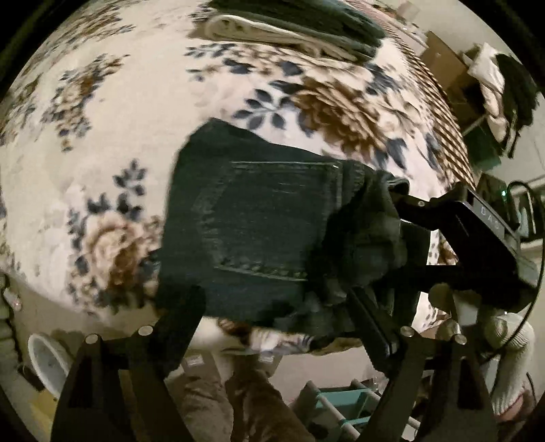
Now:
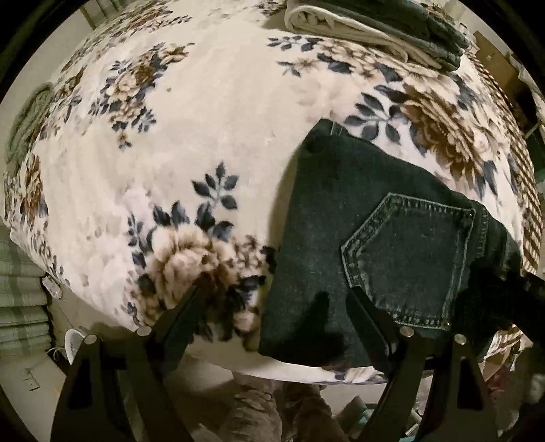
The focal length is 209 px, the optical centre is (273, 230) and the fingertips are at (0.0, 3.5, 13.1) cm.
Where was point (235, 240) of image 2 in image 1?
[144, 220]
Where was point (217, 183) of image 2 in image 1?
[131, 176]
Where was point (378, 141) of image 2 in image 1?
[262, 129]
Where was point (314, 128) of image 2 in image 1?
[202, 125]
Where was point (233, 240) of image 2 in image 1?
[142, 221]
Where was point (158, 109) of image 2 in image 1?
[92, 117]
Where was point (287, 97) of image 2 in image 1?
[188, 100]
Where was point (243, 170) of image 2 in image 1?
[150, 164]
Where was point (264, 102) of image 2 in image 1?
[170, 106]
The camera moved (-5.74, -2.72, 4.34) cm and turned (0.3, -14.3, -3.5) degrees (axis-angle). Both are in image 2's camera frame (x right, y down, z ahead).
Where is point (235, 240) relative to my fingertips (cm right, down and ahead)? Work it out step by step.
Match in image 1: (144, 220)
Lens distortion: too large to triangulate
Depth ≈ 19.1 cm
Right of the camera = (x - centre x) × depth / focal length = (235 - 273) × 19.1 / 209 = -3.5 cm
Down from the camera = (y - centre y) × depth / focal length = (240 - 230) × 19.1 / 209 = 0.9 cm
From the fingertips = (right, down, depth) - fingertips = (-3.5, 0.9, 19.1) - (0.0, 3.5, 13.1) = (-3.5, -2.6, 6.0) cm
Is that point where the fingertips would close? no
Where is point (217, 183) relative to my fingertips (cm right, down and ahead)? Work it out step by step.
Match in image 1: (131, 176)
Lens distortion: too large to triangulate
Depth ≈ 19.0 cm
Right of the camera ≈ -5.4 cm
Down from the camera ≈ -4.5 cm
From the fingertips = (right, down, depth) - fingertips = (-5.4, -4.5, 19.0) - (0.0, 3.5, 13.1) = (-5.4, -8.0, 5.9) cm
Is that point where the fingertips would close? no
